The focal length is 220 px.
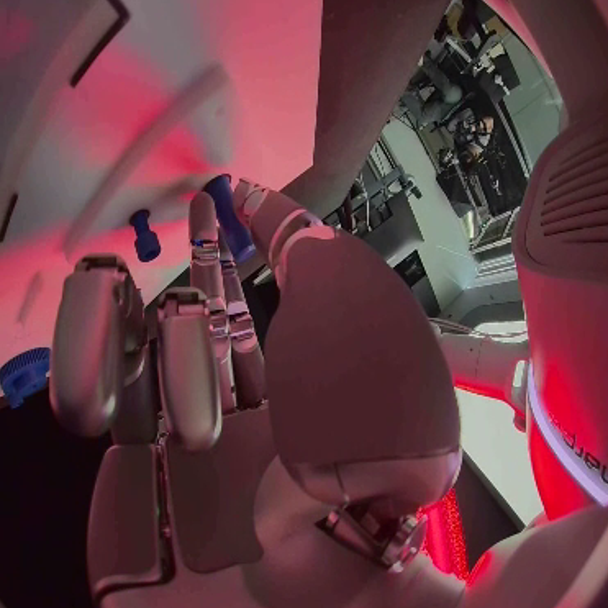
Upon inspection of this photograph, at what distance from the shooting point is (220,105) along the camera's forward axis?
0.251ft

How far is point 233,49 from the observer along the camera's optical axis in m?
0.06

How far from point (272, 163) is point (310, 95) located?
0.06 meters

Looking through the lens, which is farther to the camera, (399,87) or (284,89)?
(399,87)

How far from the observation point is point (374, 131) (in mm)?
258

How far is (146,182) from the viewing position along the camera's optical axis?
3.09 inches

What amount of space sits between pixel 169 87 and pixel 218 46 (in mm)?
22

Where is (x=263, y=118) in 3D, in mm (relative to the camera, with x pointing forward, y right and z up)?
(107, -22, 85)

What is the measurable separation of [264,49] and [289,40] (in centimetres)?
1.3

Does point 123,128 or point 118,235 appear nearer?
point 123,128

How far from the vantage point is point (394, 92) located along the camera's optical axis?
0.602 ft

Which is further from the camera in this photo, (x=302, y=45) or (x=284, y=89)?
(x=284, y=89)

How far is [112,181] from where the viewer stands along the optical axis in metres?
0.07

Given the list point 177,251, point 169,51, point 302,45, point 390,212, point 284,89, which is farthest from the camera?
point 390,212

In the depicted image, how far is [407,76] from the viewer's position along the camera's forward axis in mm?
164

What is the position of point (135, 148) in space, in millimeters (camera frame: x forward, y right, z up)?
(62, -67, 50)

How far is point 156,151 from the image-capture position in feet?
0.23

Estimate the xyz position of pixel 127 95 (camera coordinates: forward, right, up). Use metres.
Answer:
(0.044, -0.058, 0.055)

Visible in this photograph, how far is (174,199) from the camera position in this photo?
0.10 metres

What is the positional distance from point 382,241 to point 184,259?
1.46 metres

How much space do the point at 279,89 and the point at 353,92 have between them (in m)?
0.09

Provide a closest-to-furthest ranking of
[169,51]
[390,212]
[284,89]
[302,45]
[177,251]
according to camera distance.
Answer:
[169,51] < [302,45] < [284,89] < [177,251] < [390,212]

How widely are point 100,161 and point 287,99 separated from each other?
103mm
